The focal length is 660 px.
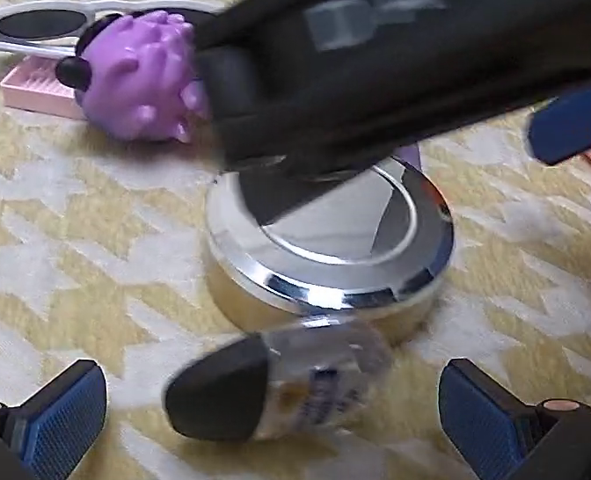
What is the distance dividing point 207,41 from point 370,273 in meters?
0.104

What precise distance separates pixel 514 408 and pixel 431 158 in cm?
16.4

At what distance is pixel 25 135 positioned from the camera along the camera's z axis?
0.245 metres

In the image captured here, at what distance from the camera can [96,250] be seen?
207mm

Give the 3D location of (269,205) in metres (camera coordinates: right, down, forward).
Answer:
(-0.008, -0.010, 0.193)

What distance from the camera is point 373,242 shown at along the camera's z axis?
18.9 centimetres

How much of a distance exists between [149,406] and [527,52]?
135mm

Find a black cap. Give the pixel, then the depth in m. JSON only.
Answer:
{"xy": [219, 392], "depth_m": 0.131}

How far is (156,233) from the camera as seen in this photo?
21.6 cm

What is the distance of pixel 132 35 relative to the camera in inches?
8.61

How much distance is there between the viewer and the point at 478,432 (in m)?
0.120

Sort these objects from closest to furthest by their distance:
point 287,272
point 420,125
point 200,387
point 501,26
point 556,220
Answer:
point 501,26 → point 420,125 → point 200,387 → point 287,272 → point 556,220

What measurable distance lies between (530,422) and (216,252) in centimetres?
10.5

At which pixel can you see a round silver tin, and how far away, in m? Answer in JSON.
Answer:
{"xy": [329, 243], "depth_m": 0.188}

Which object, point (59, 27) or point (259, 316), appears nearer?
point (259, 316)

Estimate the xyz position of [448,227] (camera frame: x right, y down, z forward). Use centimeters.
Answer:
(4.7, -0.4, 19.7)

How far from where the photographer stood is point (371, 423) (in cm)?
17.5

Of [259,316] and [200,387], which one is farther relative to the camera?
[259,316]

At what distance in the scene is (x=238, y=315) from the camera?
18.9 centimetres
